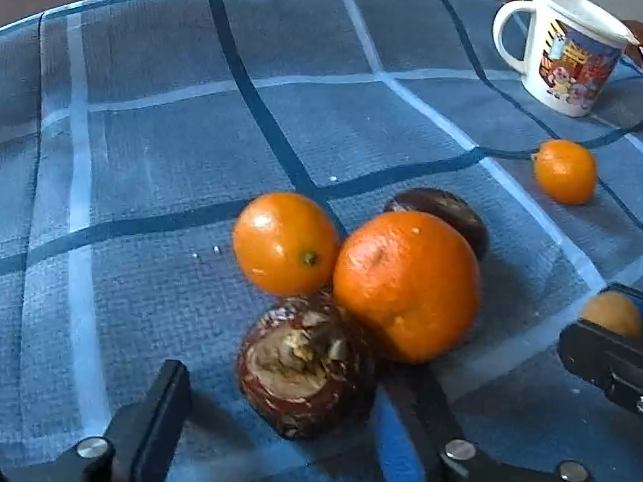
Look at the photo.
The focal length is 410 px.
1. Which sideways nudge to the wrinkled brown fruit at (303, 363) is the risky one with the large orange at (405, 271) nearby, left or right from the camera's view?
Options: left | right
right
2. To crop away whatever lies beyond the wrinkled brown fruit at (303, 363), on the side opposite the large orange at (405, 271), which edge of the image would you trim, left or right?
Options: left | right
left
